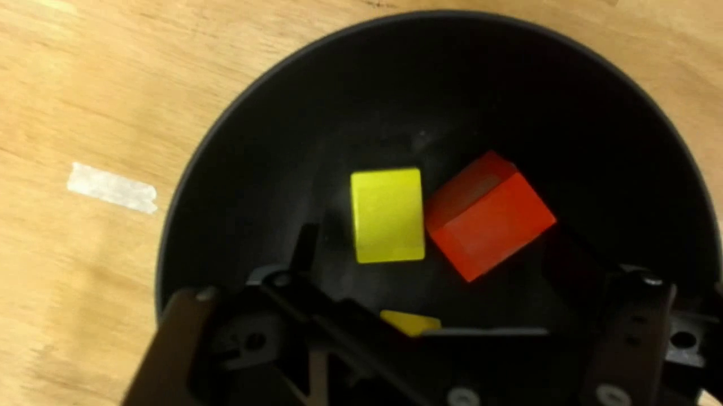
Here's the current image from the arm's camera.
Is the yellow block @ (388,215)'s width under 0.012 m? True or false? False.
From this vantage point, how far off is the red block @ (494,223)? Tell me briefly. 0.151 m or so.
